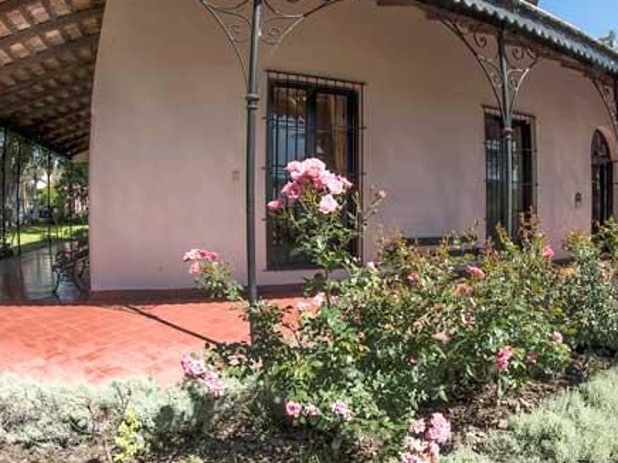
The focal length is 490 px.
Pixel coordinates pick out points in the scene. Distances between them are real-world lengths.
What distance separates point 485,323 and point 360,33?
520 centimetres

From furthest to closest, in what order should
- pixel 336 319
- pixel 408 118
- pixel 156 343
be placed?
pixel 408 118 > pixel 156 343 > pixel 336 319

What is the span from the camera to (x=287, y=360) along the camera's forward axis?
7.77 feet

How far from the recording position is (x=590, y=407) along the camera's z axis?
2.81 metres

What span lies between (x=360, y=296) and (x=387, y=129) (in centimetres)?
486

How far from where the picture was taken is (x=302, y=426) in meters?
2.77

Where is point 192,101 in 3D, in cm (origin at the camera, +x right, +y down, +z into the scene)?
(-144, -162, 596)

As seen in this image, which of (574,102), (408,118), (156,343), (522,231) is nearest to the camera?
(522,231)

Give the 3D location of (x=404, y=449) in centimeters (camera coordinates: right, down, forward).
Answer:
(43, 96, 220)

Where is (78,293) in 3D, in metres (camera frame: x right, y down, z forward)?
(-2.91, 0.78, 6.29)

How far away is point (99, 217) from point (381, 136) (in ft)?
12.6

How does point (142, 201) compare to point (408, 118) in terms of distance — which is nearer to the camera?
point (142, 201)

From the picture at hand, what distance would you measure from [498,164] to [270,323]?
686cm

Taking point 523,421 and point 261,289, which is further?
point 261,289

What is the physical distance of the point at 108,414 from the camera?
2699mm

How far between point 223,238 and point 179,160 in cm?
110

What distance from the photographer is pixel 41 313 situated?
5.19m

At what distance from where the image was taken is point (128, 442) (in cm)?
244

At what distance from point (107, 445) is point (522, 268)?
252 cm

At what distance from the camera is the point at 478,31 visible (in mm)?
4733

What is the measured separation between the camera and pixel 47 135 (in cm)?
1214

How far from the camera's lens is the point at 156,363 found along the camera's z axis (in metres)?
3.68

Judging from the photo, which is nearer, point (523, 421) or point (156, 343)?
point (523, 421)
